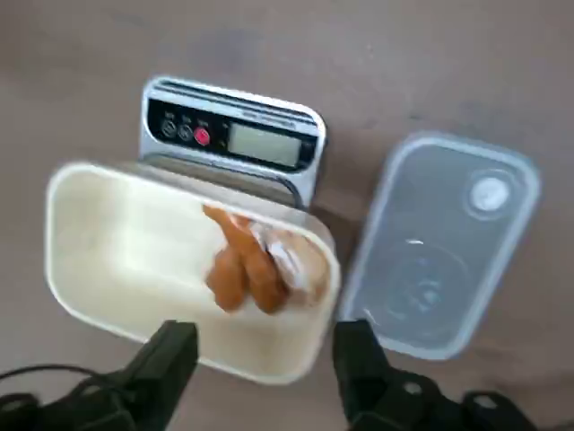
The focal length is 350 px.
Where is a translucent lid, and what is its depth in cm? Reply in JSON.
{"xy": [453, 206], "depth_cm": 27.3}
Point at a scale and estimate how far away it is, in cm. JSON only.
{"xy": [254, 144], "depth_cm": 26.8}
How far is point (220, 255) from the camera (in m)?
0.264
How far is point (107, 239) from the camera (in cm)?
27.9
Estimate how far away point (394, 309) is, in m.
0.310
